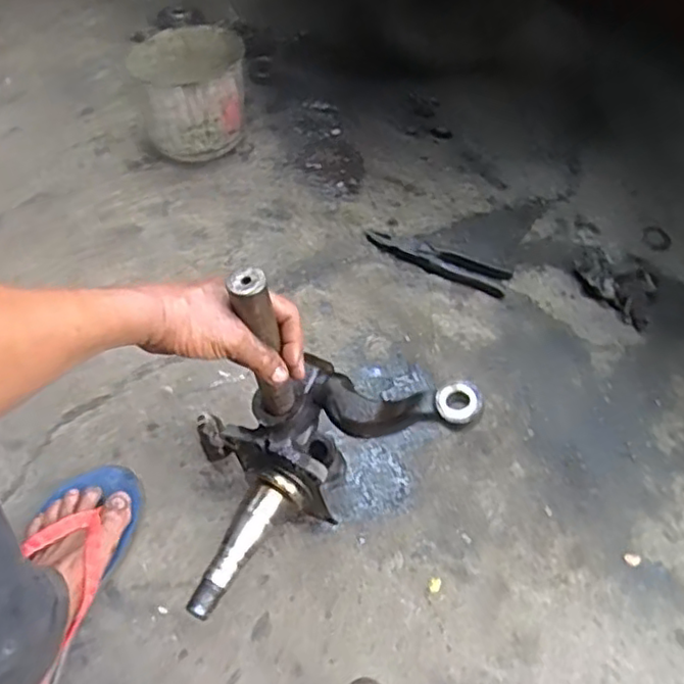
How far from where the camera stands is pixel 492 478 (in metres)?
0.799

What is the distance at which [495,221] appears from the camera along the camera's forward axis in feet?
3.394

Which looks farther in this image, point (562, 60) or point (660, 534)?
point (562, 60)

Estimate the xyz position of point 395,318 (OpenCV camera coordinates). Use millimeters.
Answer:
(74, -33, 916)

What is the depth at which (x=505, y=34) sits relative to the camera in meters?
1.159

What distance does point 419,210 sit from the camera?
1031mm

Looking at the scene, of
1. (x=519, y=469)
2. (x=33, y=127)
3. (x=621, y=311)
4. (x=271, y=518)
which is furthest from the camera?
(x=33, y=127)

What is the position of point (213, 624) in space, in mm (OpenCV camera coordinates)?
(-132, 291, 683)

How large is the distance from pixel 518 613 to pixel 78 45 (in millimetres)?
1137

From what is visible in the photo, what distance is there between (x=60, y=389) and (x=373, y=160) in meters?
0.591

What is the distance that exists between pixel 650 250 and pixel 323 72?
0.632 meters

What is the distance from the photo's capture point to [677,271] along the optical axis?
999 millimetres

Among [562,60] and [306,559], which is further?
[562,60]

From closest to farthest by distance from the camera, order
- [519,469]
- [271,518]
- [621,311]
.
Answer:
[271,518] → [519,469] → [621,311]

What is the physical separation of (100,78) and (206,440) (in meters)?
0.709

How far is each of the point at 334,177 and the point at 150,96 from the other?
11.69 inches

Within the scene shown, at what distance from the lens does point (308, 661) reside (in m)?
0.674

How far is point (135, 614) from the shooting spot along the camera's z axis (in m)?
0.683

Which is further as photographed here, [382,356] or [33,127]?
[33,127]

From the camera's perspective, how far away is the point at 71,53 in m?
1.156

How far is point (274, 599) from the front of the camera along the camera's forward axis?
0.702m

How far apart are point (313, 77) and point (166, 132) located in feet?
1.079

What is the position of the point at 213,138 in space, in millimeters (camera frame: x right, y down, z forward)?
(-194, -308, 1003)
